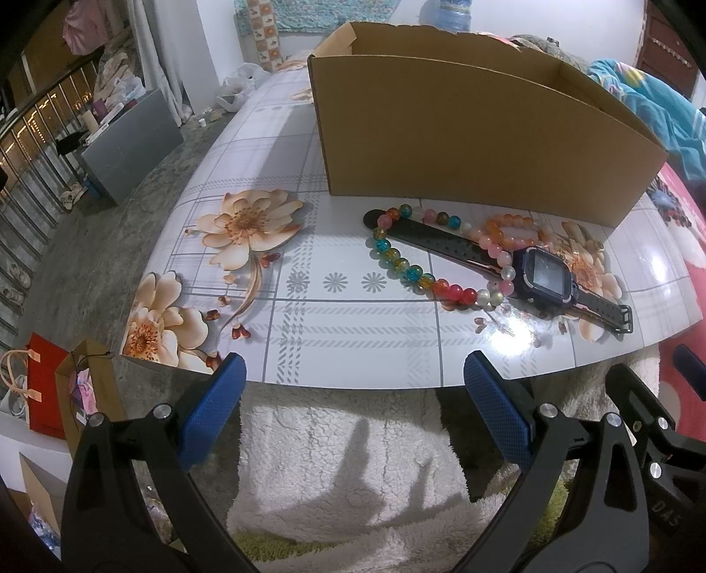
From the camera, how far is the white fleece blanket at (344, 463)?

Approx. 14.1 cm

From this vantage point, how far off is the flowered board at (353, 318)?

Approx. 15.8 cm

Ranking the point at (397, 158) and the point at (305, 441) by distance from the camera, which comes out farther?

The point at (397, 158)

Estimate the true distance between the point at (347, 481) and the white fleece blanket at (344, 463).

Approx. 1.3 cm

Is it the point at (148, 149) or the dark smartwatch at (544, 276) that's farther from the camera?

The point at (148, 149)

